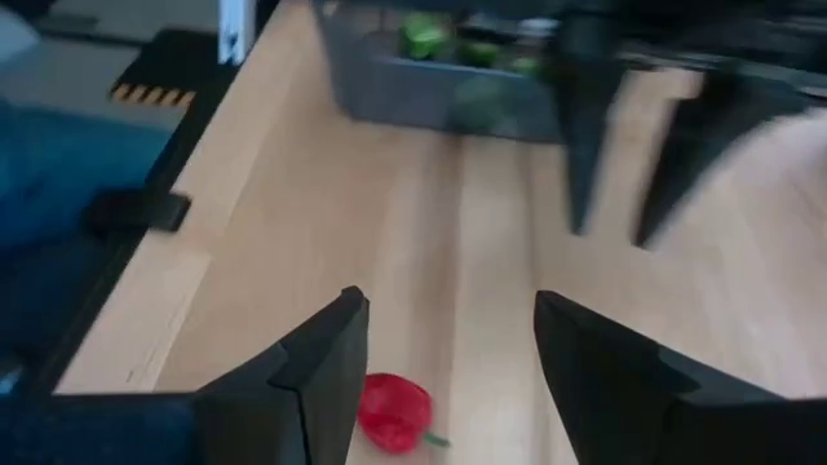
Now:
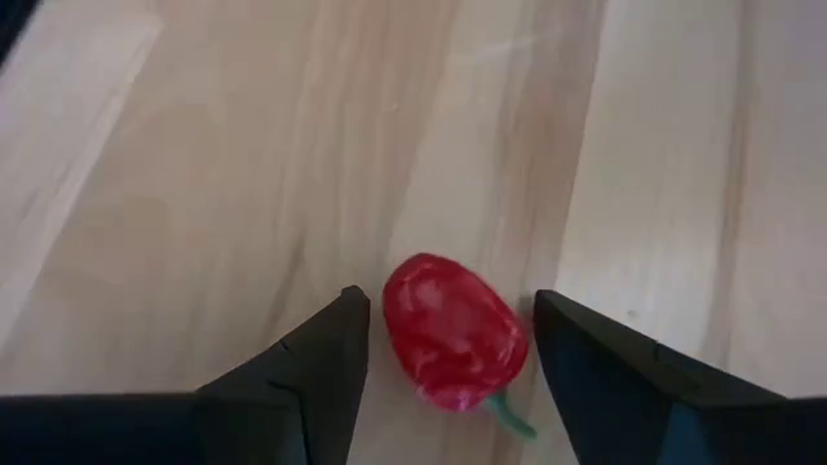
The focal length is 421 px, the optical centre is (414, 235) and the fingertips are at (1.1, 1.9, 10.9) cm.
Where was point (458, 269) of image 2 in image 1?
[399, 379]
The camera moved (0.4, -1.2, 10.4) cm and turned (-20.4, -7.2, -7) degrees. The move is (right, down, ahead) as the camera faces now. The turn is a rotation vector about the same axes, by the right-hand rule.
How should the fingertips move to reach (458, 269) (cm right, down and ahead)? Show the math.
Match in image 1: (399, 379)
Lens distortion: too large to triangulate
Depth by eye ≈ 9.2 cm
Right of the camera = (x − centre x) × depth ÷ focal length = (458 − 414) × 9.2 ÷ 421 = 1.0 cm
Down from the camera = (y − centre y) × depth ÷ focal length = (269 − 235) × 9.2 ÷ 421 = 0.7 cm
Offset = (right, down, depth) − fingertips = (1.0, 0.7, 9.2) − (1.1, 1.9, 10.9) = (-0.1, -1.2, -1.7) cm
Between the fingers? maybe
